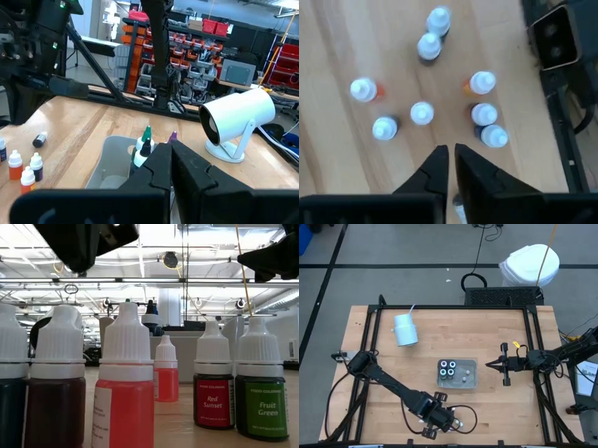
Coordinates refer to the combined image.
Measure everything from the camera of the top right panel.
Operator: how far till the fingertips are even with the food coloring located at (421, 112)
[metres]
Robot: ~0.037 metres
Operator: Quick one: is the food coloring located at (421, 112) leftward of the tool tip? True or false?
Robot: true
